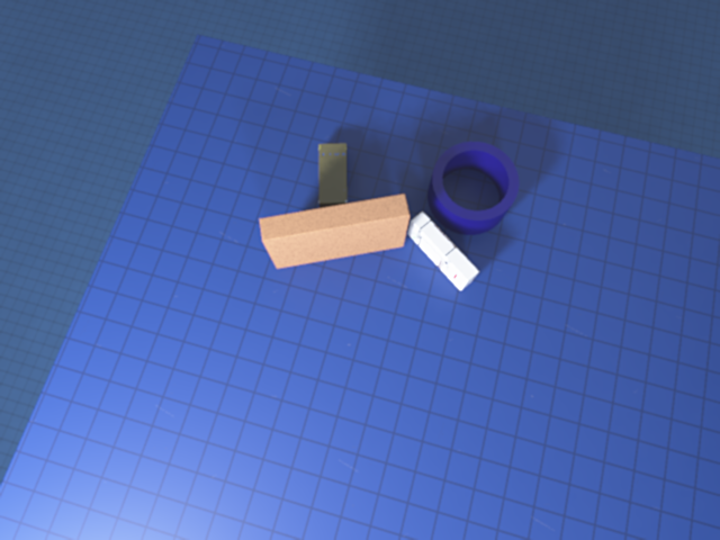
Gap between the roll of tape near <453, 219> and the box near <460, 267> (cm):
2.0
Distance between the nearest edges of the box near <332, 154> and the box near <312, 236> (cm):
3.3
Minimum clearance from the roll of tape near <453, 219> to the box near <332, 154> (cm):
9.8
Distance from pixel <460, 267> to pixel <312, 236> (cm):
16.7
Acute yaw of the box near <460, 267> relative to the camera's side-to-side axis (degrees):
50
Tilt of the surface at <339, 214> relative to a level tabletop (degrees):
0
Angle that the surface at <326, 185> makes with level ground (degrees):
0
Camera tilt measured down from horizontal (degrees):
74
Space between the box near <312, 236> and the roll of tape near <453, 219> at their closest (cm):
4.5
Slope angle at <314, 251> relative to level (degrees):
90
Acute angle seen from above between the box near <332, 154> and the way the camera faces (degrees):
0
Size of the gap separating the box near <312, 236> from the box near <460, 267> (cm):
0.9
